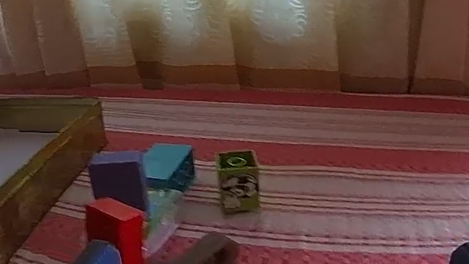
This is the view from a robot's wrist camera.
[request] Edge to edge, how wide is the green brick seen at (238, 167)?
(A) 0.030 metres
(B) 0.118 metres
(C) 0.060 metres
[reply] (A) 0.030 metres
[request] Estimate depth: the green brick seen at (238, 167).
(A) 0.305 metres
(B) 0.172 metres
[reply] (A) 0.305 metres
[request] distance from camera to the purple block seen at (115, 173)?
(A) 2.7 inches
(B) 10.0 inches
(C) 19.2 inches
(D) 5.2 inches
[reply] (B) 10.0 inches
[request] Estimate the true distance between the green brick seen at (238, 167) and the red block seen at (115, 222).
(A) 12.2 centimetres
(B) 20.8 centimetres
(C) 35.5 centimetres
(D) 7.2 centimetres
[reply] (A) 12.2 centimetres
